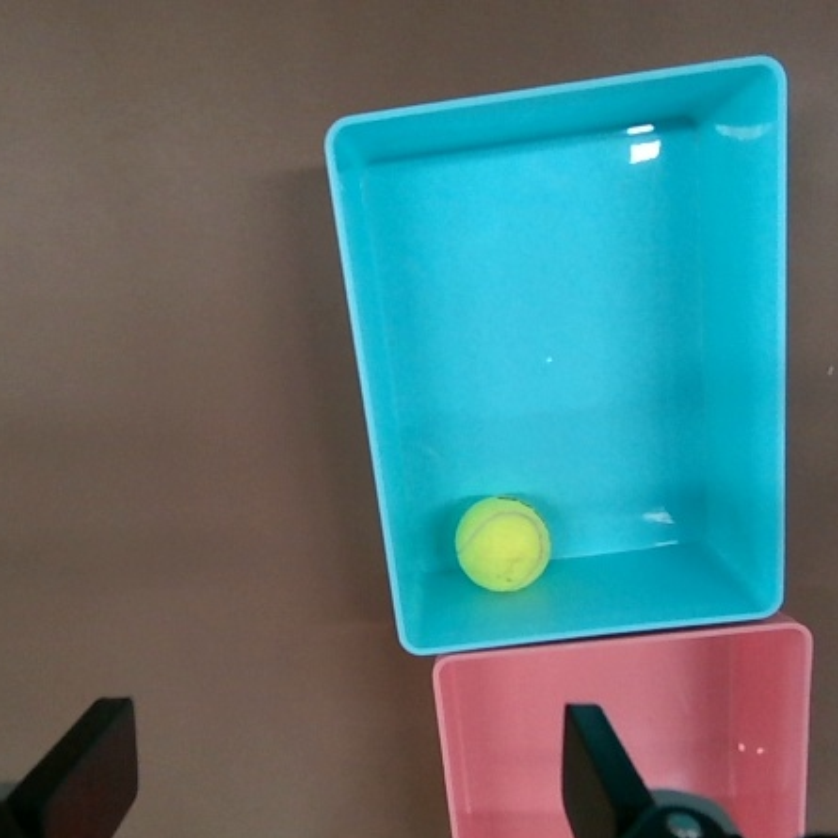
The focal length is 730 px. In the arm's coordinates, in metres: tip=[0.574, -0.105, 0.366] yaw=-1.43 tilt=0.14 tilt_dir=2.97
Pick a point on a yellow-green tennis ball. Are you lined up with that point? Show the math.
Yellow-green tennis ball: pixel (501, 537)
Where the gripper would land: (405, 410)
Offset right in the image ≈ 0.066 m
Offset up in the image ≈ -0.078 m
Image right, in the arm's axes = (cos(yaw), sin(yaw)) = (cos(-1.43), sin(-1.43)) = (0.140, -0.990)
Image up, in the arm's axes = (-sin(yaw), cos(yaw)) = (0.990, 0.140)
Move = offset right × image right + offset up × image up = 0.066 × (0.140, -0.990) + (-0.078) × (0.990, 0.140) = (-0.068, -0.076) m
Target = tip + move = (0.574, -0.105) + (-0.068, -0.076) = (0.506, -0.181) m
Distance to move = √((-0.068)² + (-0.076)²) = 0.102 m
Lined up (within 0.02 m)? 0.102 ≥ 0.02, so no
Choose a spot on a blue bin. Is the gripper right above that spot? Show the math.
Blue bin: pixel (564, 249)
Where the gripper would land: (405, 410)
Offset right in the image ≈ 0.108 m
Offset up in the image ≈ 0.111 m
Image right, in the arm's axes = (cos(yaw), sin(yaw)) = (cos(-1.43), sin(-1.43)) = (0.140, -0.990)
Image up, in the arm's axes = (-sin(yaw), cos(yaw)) = (0.990, 0.140)
Move = offset right × image right + offset up × image up = 0.108 × (0.140, -0.990) + 0.111 × (0.990, 0.140) = (0.125, -0.091) m
Target = tip + move = (0.574, -0.105) + (0.125, -0.091) = (0.699, -0.196) m
Distance to move = √(0.125² + (-0.091)²) = 0.155 m
Lined up (within 0.02 m)? 0.155 ≥ 0.02, so no
